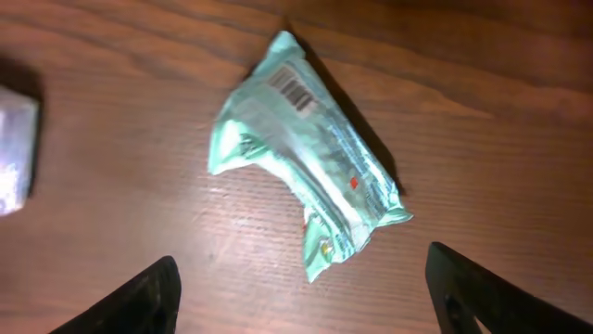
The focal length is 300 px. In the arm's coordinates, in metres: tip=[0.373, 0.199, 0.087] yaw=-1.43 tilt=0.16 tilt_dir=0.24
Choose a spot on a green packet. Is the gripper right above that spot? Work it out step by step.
Green packet: pixel (284, 131)
Going straight down, the gripper lands at: (296, 202)
Error right in the picture ~ -0.006 m
Error up in the picture ~ 0.036 m
Picture right, in the arm's axes = (cos(yaw), sin(yaw)) = (cos(-1.43), sin(-1.43)) = (0.140, -0.990)
Picture up, in the arm's axes = (-sin(yaw), cos(yaw)) = (0.990, 0.140)
Move = error right * picture right + error up * picture up = -0.006 * (0.140, -0.990) + 0.036 * (0.990, 0.140) = (0.035, 0.011) m
New position = tip + move = (0.373, 0.199) + (0.035, 0.011) = (0.408, 0.210) m
Length of the move = sqrt(0.035**2 + 0.011**2) = 0.037 m
Lined up (within 0.02 m)? 0.037 >= 0.02, so no
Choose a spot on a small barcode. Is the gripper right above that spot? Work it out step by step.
Small barcode: pixel (284, 82)
Going straight down, the gripper lands at: (296, 202)
Error right in the picture ~ -0.006 m
Error up in the picture ~ 0.058 m
Picture right, in the arm's axes = (cos(yaw), sin(yaw)) = (cos(-1.43), sin(-1.43)) = (0.140, -0.990)
Picture up, in the arm's axes = (-sin(yaw), cos(yaw)) = (0.990, 0.140)
Move = error right * picture right + error up * picture up = -0.006 * (0.140, -0.990) + 0.058 * (0.990, 0.140) = (0.057, 0.014) m
New position = tip + move = (0.373, 0.199) + (0.057, 0.014) = (0.430, 0.213) m
Length of the move = sqrt(0.057**2 + 0.014**2) = 0.059 m
Lined up (within 0.02 m)? 0.059 >= 0.02, so no
